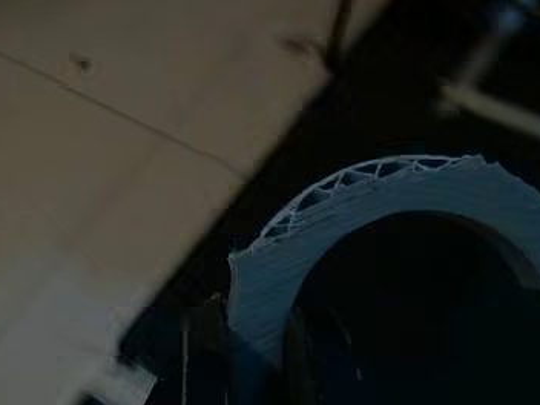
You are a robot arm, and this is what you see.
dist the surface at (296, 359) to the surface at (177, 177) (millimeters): 832
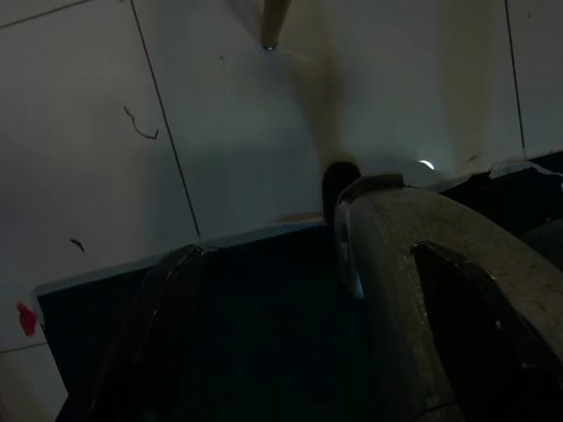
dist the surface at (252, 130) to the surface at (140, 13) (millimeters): 268
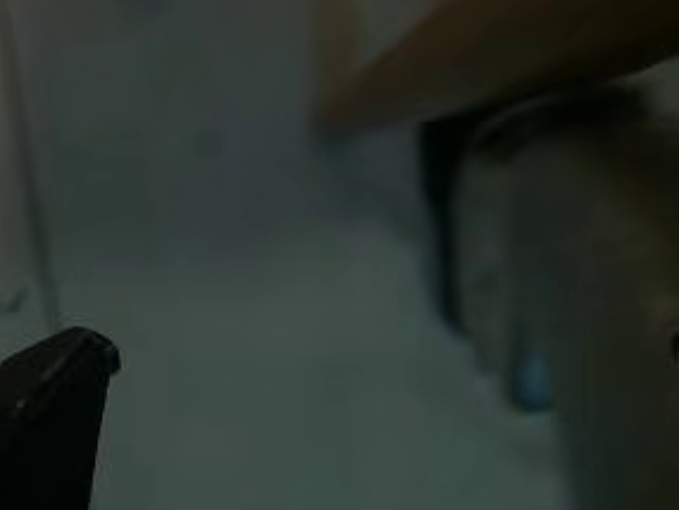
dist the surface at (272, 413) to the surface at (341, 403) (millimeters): 48
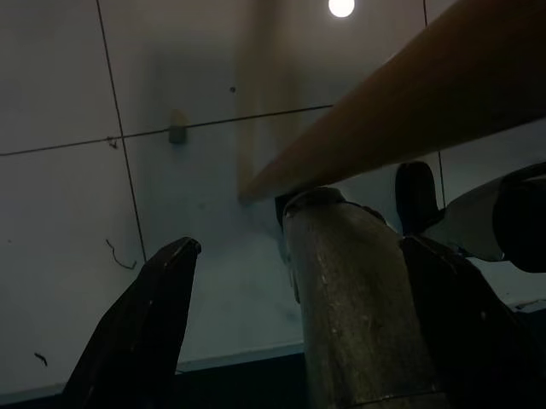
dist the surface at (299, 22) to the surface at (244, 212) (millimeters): 363
